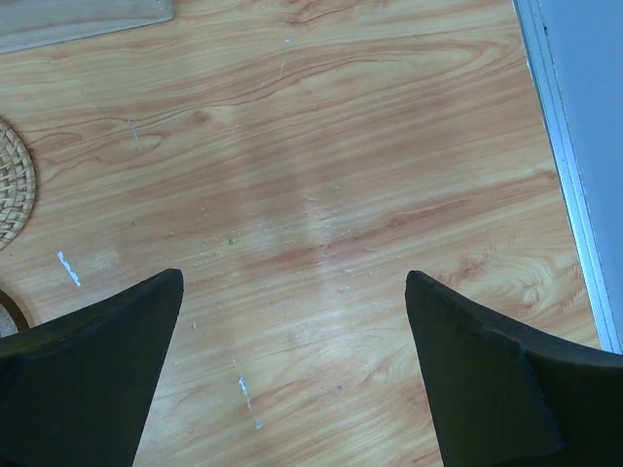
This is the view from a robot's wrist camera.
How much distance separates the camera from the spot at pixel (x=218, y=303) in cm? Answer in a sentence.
From where the picture was taken, the spot at pixel (x=218, y=303) is about 26.7 cm away.
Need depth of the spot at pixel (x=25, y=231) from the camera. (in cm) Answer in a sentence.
Relative to the camera, the spot at pixel (x=25, y=231) sits at a depth of 24.3 cm.
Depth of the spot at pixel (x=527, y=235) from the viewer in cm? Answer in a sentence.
Measured from the camera, the spot at pixel (x=527, y=235) is 30.6 cm away.
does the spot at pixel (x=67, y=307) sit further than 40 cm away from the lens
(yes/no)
no
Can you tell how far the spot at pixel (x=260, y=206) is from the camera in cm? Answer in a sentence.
The estimated depth of the spot at pixel (x=260, y=206) from the camera is 27.0 cm.
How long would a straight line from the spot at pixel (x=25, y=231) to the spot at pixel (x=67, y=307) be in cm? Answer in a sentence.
From the spot at pixel (x=25, y=231) to the spot at pixel (x=67, y=307) it is 5.7 cm.
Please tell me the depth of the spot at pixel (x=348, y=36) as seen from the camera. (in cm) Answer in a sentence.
Measured from the camera, the spot at pixel (x=348, y=36) is 27.8 cm away.
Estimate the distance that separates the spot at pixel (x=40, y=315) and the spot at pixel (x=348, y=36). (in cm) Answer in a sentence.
A straight line from the spot at pixel (x=40, y=315) to the spot at pixel (x=348, y=36) would be 28.9 cm long.
